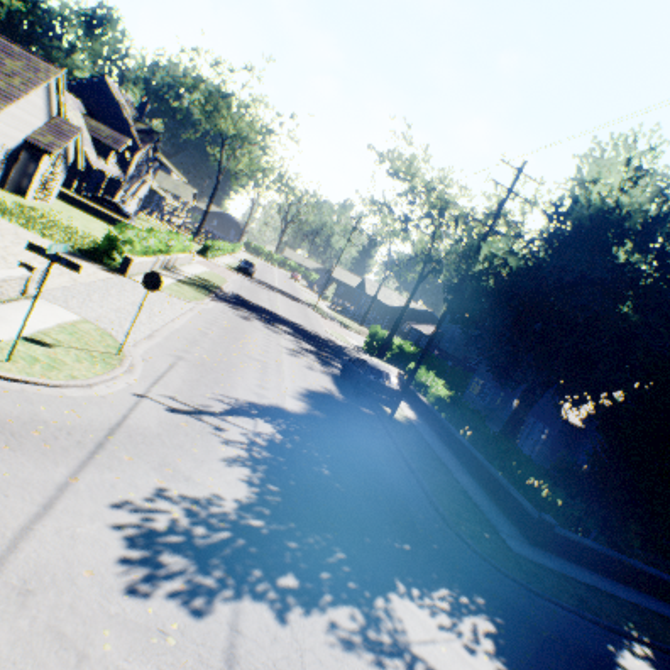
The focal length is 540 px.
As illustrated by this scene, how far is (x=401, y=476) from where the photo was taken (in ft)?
52.9

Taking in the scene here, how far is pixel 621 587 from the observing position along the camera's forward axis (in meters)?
15.3

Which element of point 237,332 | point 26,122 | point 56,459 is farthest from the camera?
point 26,122

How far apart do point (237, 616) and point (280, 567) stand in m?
1.54

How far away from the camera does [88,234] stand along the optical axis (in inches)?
1302

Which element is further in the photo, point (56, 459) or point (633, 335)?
point (633, 335)

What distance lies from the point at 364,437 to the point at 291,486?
719 cm

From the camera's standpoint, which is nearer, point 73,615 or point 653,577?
point 73,615

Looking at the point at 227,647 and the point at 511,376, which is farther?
the point at 511,376

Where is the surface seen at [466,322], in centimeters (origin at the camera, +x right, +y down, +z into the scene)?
(616, -54, 2470)

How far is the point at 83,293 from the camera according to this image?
19011 millimetres

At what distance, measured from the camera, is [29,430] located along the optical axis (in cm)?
890

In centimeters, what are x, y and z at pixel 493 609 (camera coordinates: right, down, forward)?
(313, 541, 1023)

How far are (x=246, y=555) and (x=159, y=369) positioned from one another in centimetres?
787

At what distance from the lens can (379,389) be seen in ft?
78.6

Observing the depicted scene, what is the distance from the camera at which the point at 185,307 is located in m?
25.5

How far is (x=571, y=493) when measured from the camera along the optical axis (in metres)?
16.8

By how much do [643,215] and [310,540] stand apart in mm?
15960

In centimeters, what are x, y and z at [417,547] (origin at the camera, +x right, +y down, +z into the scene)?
(181, 461, 1145)

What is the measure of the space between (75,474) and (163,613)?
9.54 feet

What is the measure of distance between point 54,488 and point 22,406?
2449 millimetres

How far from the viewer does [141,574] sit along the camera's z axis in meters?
6.81

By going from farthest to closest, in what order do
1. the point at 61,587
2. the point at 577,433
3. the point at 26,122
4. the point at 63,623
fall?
the point at 26,122 → the point at 577,433 → the point at 61,587 → the point at 63,623
